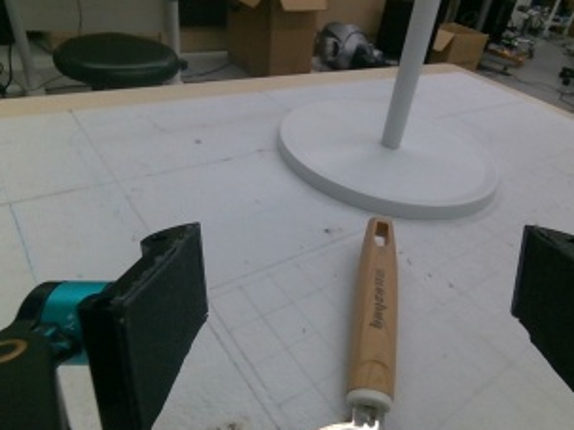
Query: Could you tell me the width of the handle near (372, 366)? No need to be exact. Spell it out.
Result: Two centimetres.
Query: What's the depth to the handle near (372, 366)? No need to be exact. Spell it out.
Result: Nineteen centimetres.
